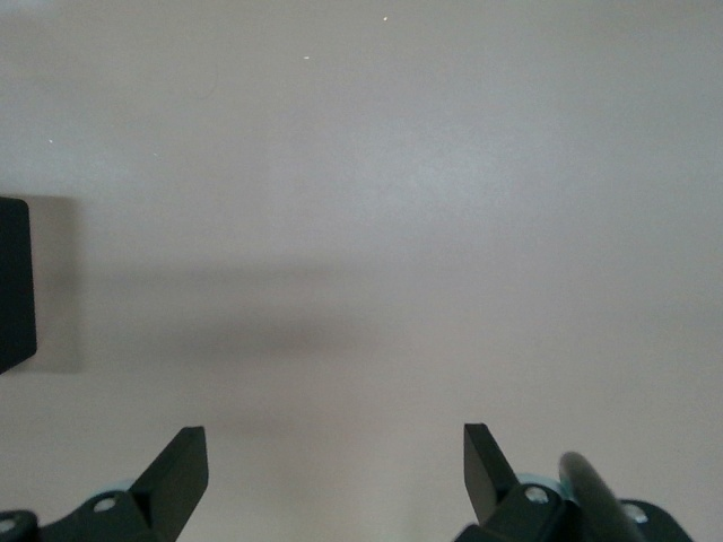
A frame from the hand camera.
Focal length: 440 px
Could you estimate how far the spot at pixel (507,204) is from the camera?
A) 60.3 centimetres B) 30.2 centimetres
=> A
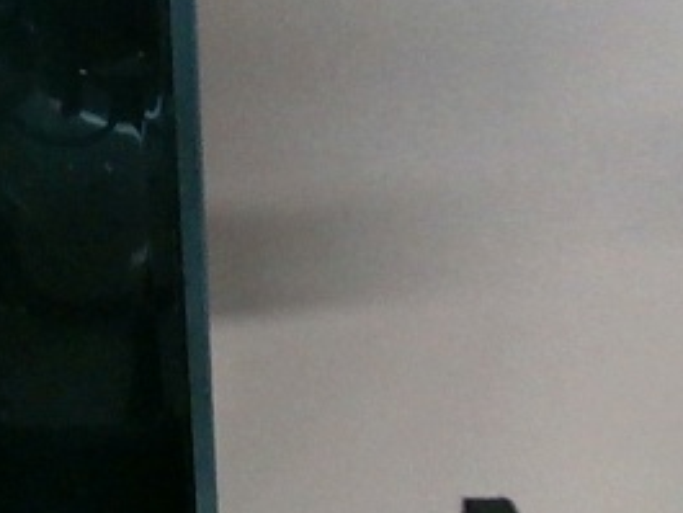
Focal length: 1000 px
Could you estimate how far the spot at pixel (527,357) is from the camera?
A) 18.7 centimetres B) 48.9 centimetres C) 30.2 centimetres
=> C
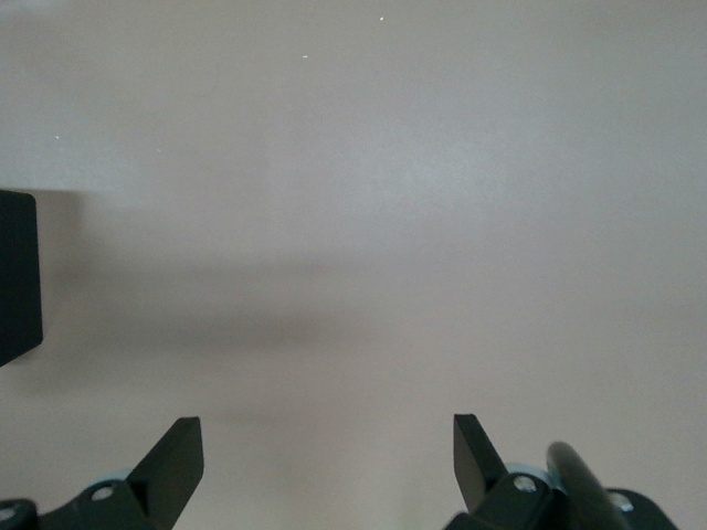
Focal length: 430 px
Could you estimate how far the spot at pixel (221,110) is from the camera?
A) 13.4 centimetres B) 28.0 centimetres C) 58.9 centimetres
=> C
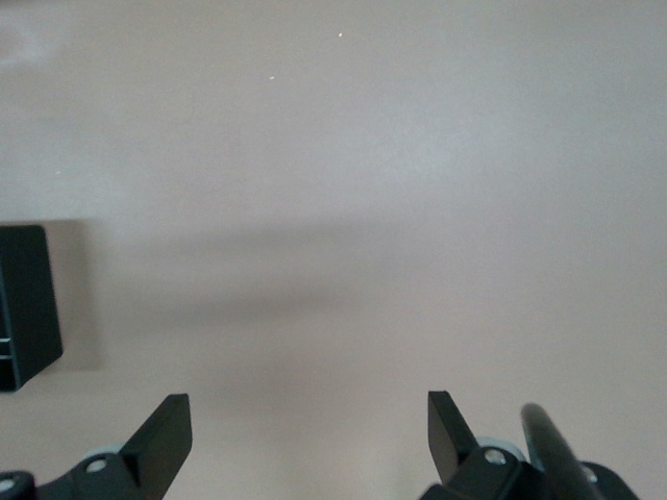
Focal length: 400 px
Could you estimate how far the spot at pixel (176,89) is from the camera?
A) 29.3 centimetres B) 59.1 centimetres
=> B
